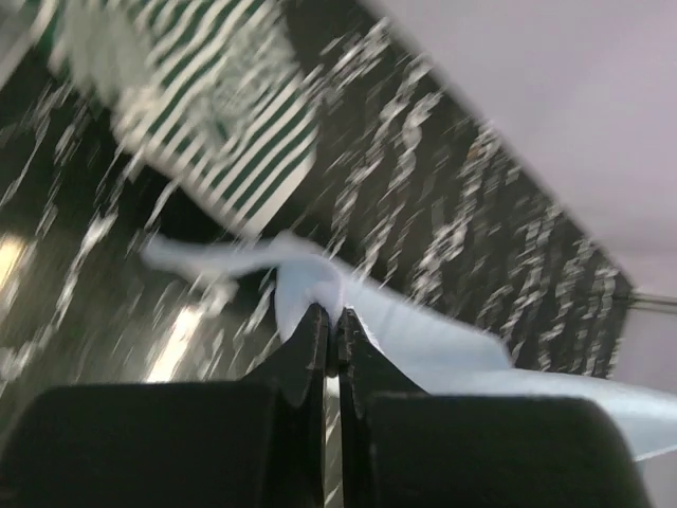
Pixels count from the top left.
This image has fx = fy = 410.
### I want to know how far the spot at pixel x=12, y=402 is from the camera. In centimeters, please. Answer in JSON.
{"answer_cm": 34.5}

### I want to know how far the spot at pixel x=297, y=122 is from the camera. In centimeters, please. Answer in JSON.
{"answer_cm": 43.4}

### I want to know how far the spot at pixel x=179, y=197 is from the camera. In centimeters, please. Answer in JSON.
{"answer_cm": 40.7}

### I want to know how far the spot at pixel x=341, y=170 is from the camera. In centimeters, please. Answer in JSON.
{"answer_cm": 50.3}

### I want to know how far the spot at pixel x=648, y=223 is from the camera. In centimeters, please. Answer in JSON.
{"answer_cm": 70.6}

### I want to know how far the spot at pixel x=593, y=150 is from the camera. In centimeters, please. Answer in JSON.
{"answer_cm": 59.8}

